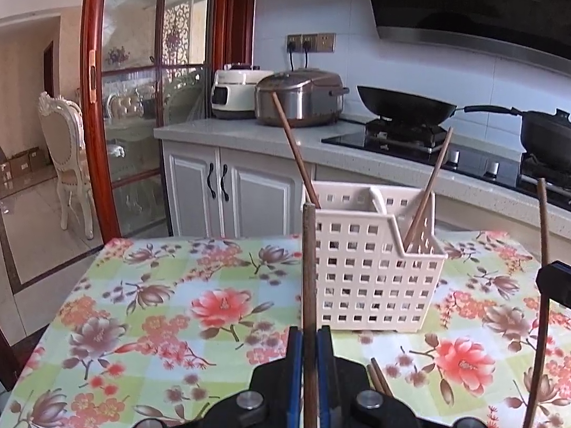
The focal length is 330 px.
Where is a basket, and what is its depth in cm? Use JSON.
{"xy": [371, 285], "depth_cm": 32.3}
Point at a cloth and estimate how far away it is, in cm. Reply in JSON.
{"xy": [166, 328], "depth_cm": 34.9}
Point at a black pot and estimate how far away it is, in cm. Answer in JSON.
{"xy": [558, 142], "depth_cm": 59.7}
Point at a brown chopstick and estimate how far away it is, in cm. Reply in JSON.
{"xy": [543, 337], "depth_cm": 15.2}
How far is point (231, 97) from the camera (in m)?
1.204
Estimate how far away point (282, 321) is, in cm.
37.5
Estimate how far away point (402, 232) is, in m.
0.375
